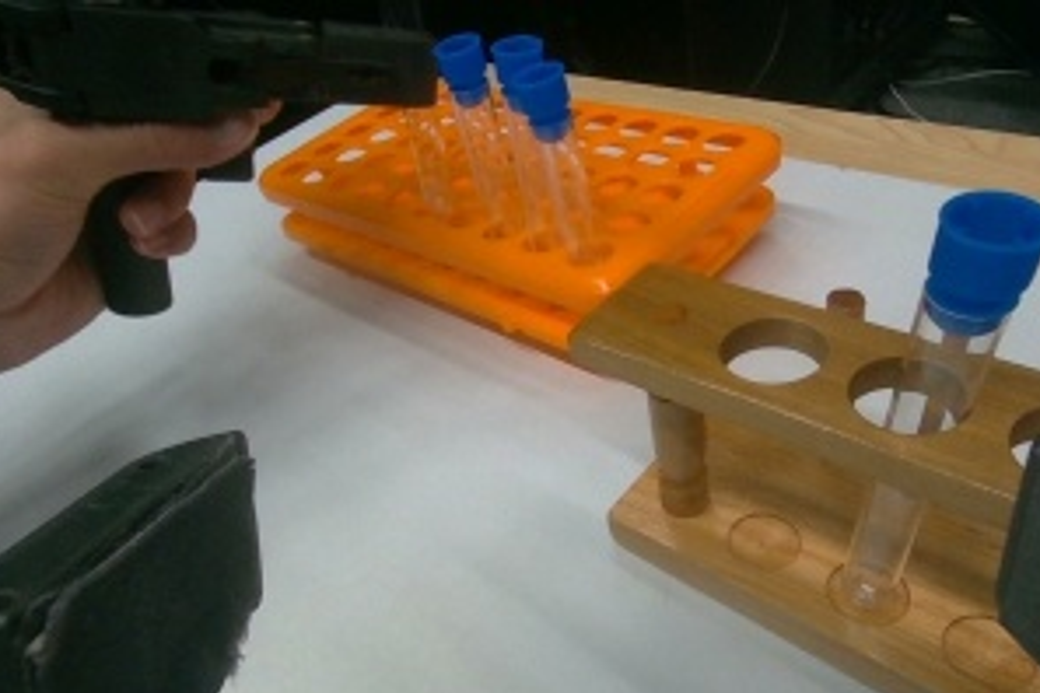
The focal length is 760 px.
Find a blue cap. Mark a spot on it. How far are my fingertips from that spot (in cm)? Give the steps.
Where the fingertips would meet: pixel (608, 463), depth ≈ 11.2 cm
Blue cap: pixel (996, 232), depth ≈ 11.9 cm
Forward = object depth - fingertip depth = 11.9 - 11.2 = 0.7 cm
Right of the fingertips ≈ 6.2 cm
Down from the fingertips ≈ -3.6 cm
Total distance = sqrt(forward^2 + right^2 + down^2) = sqrt(0.7^2 + 6.2^2 + (-3.6)^2) = 7.2 cm
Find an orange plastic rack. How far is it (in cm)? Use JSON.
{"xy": [681, 166], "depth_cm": 31.3}
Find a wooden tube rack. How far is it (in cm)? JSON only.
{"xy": [737, 516], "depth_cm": 22.2}
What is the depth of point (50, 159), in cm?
22.9
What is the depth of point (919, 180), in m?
0.39
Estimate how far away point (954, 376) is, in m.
0.13
